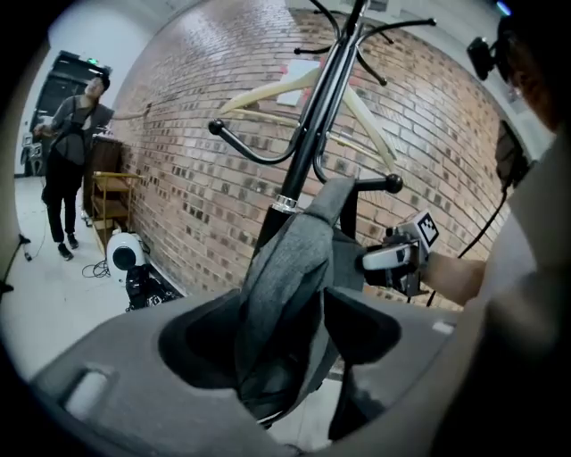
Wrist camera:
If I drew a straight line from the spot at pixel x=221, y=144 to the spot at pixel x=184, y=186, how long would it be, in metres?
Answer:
0.333 m.
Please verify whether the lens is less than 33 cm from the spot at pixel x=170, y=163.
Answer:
No.
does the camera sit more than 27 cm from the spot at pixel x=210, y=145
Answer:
Yes.
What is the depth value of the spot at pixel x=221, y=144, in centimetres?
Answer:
55.9 cm.
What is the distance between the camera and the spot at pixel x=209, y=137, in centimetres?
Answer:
56.9 cm.
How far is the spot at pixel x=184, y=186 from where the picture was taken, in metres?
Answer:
0.651 m.
